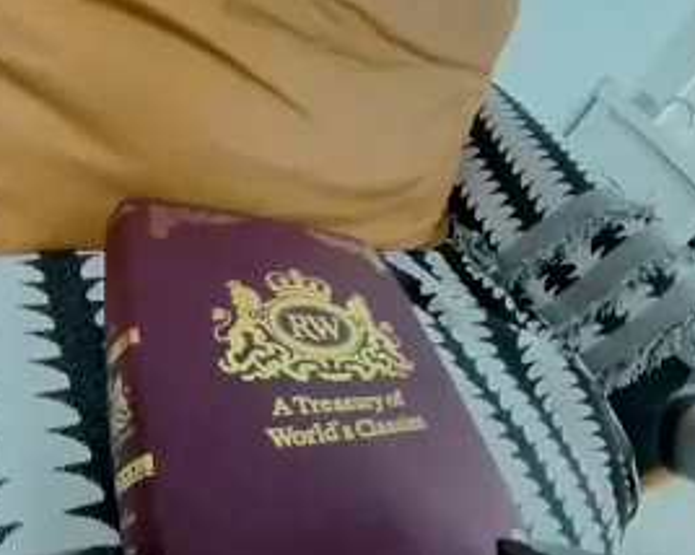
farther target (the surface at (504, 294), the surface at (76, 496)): The surface at (504, 294).
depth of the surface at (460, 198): 19.4 in.
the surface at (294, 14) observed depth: 8.7 in.
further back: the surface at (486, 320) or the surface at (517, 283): The surface at (517, 283).
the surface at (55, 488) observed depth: 4.2 in.
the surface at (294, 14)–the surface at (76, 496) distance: 10.6 in.
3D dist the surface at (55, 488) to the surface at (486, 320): 13.1 in.
